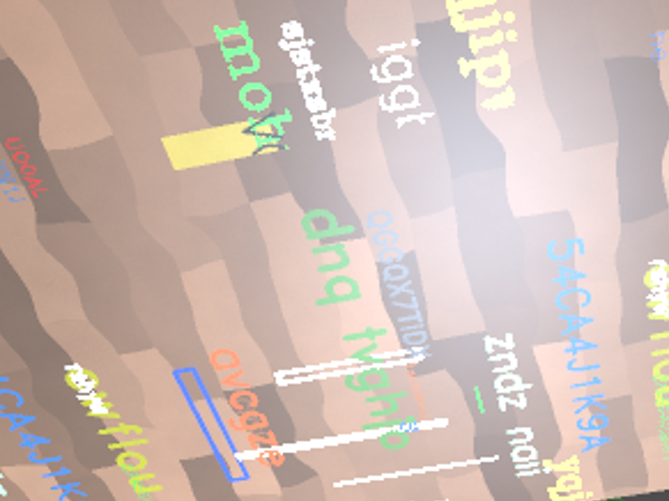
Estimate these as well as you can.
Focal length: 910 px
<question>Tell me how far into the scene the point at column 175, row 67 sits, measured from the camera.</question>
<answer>Around 11.9 inches.</answer>
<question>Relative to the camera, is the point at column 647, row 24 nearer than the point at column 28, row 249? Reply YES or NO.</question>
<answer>YES.</answer>
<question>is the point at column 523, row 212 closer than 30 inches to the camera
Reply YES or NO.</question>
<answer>YES.</answer>
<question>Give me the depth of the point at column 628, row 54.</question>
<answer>Around 11.2 inches.</answer>
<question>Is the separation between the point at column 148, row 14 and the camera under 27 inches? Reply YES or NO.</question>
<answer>YES.</answer>
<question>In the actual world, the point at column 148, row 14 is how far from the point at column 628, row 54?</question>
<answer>Around 6.0 inches.</answer>
